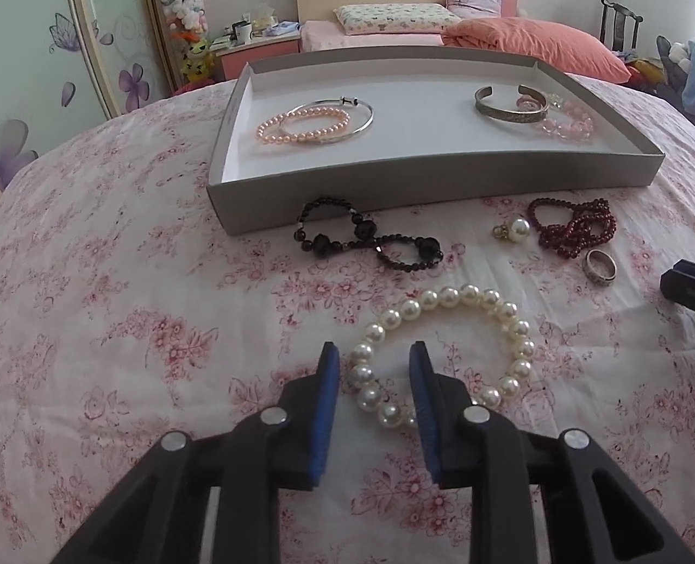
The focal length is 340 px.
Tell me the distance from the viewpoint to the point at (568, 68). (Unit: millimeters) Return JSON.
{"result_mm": 834}
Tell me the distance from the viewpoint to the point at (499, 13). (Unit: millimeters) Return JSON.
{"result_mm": 1476}
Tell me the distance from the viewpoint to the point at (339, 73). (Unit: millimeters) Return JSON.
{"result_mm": 281}
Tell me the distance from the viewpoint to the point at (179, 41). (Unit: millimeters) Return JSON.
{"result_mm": 1398}
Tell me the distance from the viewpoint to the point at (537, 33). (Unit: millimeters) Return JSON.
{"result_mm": 818}
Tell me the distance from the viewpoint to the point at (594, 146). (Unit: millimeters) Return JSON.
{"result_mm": 215}
